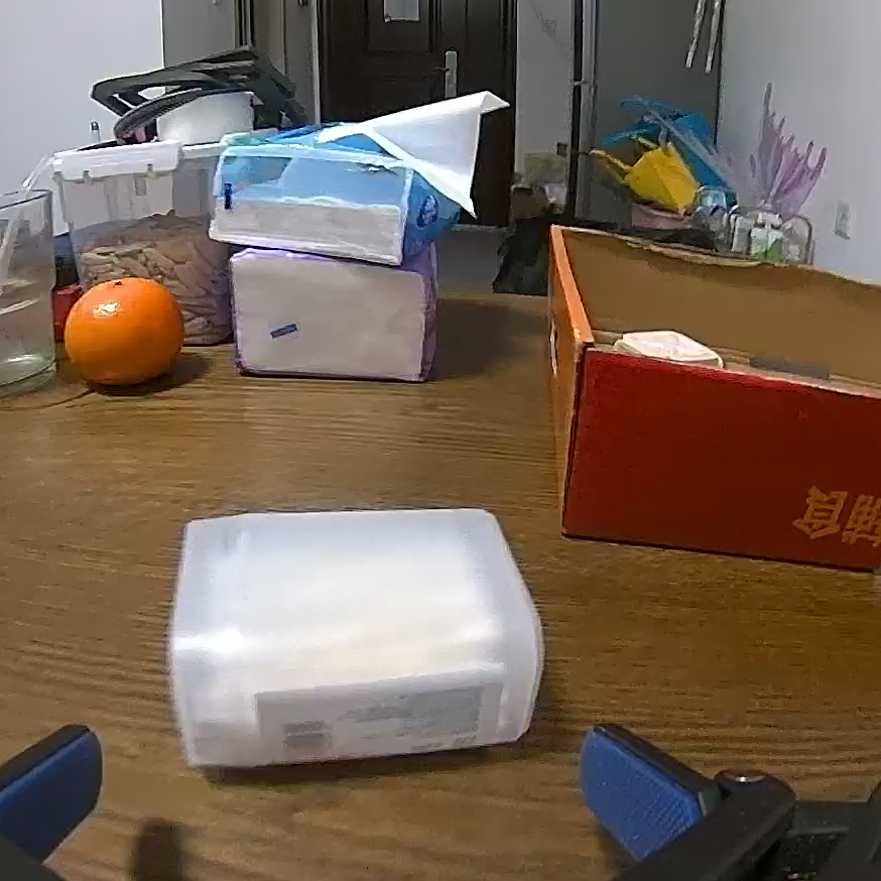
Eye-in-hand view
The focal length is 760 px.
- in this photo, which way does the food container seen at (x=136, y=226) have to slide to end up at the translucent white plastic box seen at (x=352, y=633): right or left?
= right
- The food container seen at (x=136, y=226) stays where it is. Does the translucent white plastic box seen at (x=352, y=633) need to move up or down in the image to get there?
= up
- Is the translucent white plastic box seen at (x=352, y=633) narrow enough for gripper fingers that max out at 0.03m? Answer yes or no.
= No.
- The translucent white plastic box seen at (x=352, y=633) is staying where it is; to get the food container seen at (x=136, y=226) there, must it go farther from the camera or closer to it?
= closer
